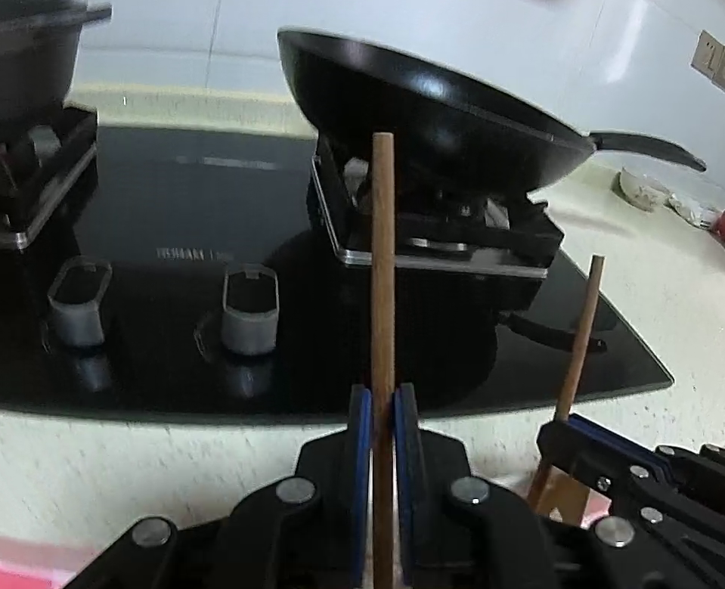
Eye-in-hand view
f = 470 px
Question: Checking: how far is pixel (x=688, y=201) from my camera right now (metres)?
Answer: 0.863 metres

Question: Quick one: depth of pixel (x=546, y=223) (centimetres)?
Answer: 41.1 centimetres

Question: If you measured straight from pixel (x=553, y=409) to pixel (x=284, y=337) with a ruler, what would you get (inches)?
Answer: 7.3 inches

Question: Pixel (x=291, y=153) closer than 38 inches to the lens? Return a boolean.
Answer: true

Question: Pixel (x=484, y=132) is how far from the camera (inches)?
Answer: 11.0 inches

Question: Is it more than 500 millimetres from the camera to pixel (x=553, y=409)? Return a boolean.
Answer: false

